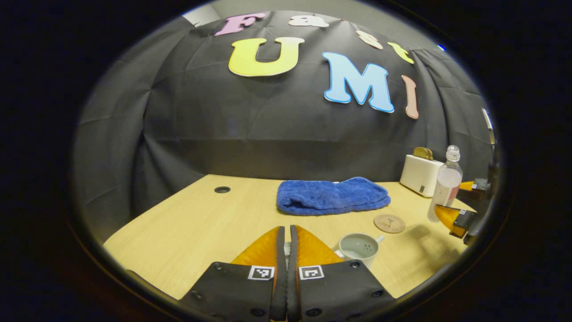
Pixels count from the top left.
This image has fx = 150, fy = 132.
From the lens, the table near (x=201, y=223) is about 0.27 m away.
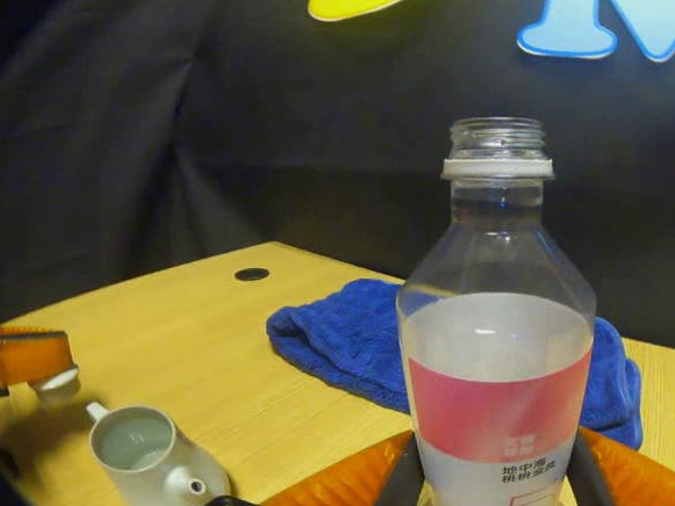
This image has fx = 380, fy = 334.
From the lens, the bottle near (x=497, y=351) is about 0.08 m away.
